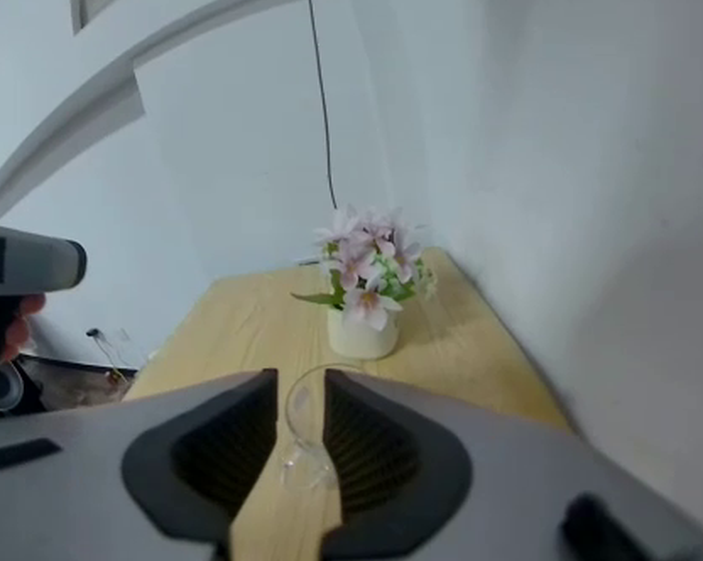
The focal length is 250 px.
1. Checking: how far is the spot at pixel (163, 176) from the spot at pixel (105, 141)? (Unit: cm) Reply in plain English.
Estimated: 33.3cm.
2. The spot at pixel (100, 357) — depth? (Unit: cm) Reply in plain English.
Somewhere near 120.4cm.
3. Say which is more distant from the camera: the spot at pixel (163, 176) or the spot at pixel (426, 333). Reply in plain English.
The spot at pixel (163, 176) is further away.
4. Depth reading at the spot at pixel (70, 132)? (Unit: cm) Reply in plain English.
About 56.4cm from the camera.
5. Given 30cm, is the spot at pixel (73, 183) nearer the camera than that? Answer yes or no.
No
